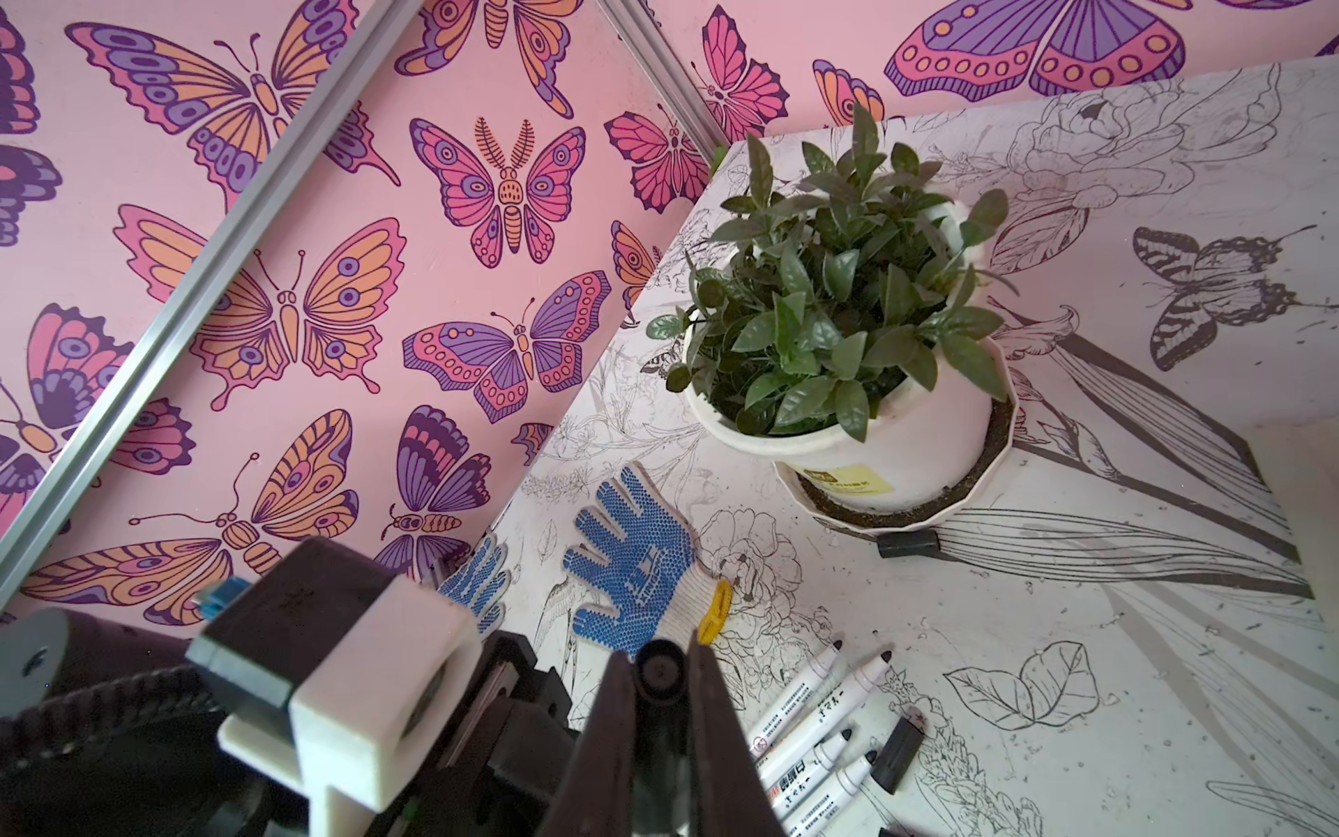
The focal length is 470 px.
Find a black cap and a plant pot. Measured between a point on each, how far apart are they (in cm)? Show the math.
Black cap: at (904, 742), depth ~ 25.5 cm
Plant pot: at (918, 455), depth ~ 25.7 cm
Gap across the image ~ 14.6 cm
Depth gap = 25.7 - 25.5 = 0.2 cm
Distance = sqrt(gap across the image**2 + depth gap**2) = sqrt(14.6**2 + 0.2**2) = 14.6 cm
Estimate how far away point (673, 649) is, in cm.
8.9
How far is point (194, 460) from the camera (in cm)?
52.2
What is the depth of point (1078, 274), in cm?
31.0
